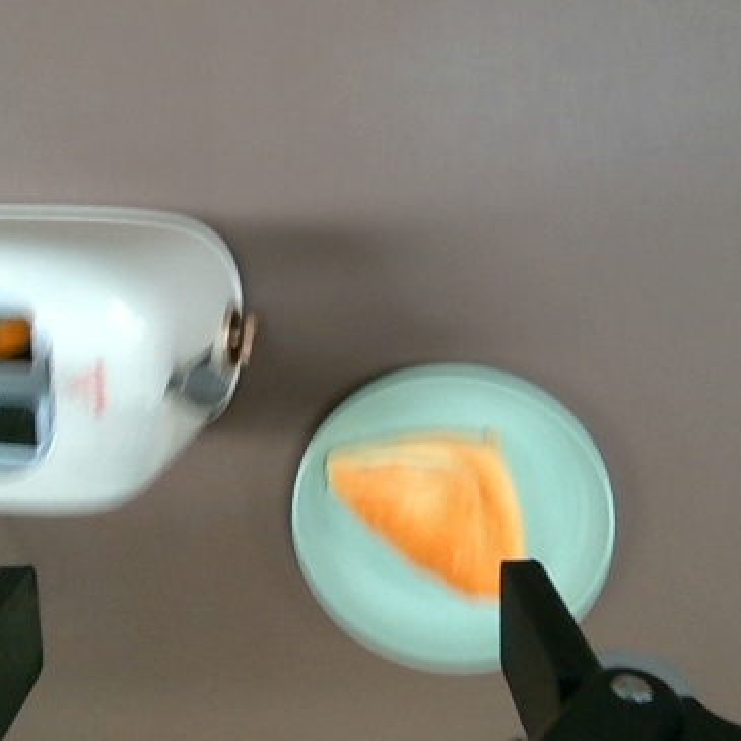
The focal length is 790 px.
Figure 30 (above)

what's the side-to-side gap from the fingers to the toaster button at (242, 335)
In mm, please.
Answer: 41 left
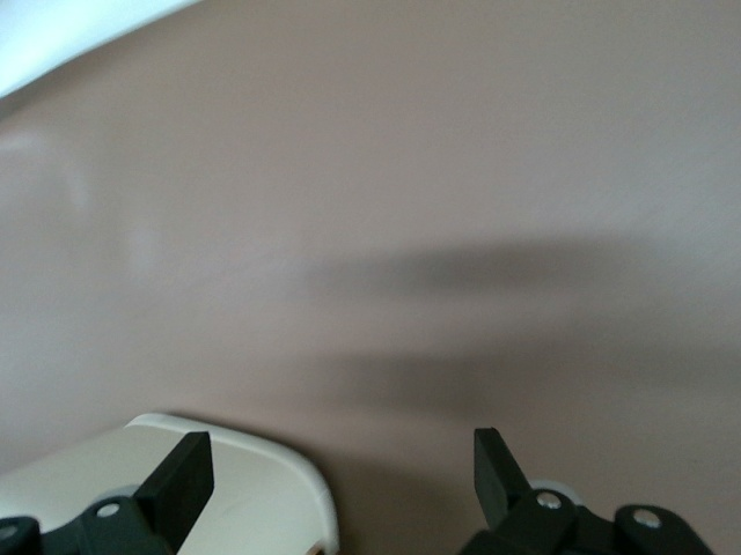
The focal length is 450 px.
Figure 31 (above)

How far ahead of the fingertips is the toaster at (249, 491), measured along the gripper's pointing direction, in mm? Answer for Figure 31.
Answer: 124
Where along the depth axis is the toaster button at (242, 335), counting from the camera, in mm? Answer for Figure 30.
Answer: 464
